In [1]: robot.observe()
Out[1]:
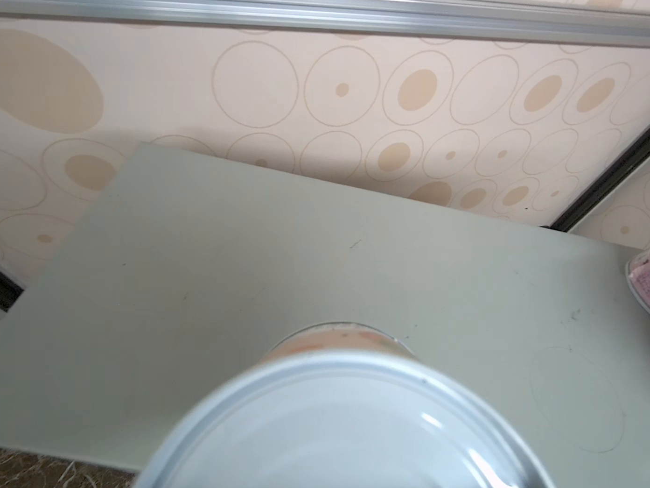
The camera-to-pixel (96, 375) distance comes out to 17.0 cm.
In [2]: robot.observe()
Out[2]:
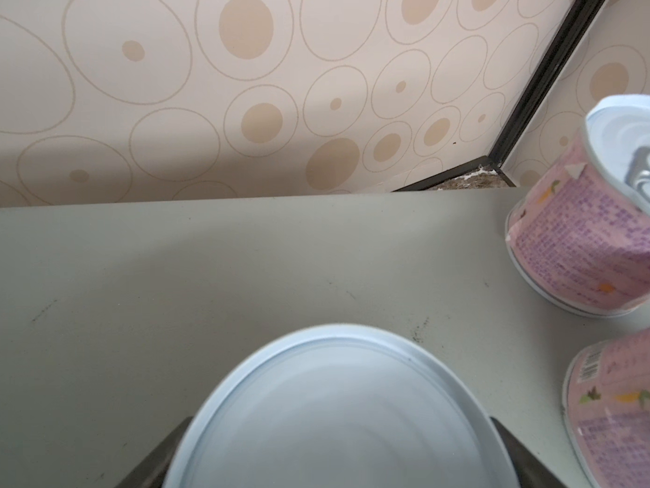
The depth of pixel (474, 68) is 52.6 cm.
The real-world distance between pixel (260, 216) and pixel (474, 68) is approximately 52.1 cm.
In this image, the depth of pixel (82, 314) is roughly 14.7 cm.
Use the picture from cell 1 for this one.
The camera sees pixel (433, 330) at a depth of 20.5 cm.
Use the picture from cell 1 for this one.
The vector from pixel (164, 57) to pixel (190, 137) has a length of 9.7 cm.
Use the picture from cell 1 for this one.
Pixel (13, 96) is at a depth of 35.7 cm.
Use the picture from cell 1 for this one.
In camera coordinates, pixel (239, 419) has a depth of 6.6 cm.
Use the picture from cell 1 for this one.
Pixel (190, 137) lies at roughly 43.5 cm from the camera.
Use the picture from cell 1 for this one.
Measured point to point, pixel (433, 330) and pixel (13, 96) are 47.5 cm apart.
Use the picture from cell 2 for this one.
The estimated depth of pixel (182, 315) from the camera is 14.7 cm.
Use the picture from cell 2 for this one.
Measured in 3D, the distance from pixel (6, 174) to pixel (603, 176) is 50.0 cm.
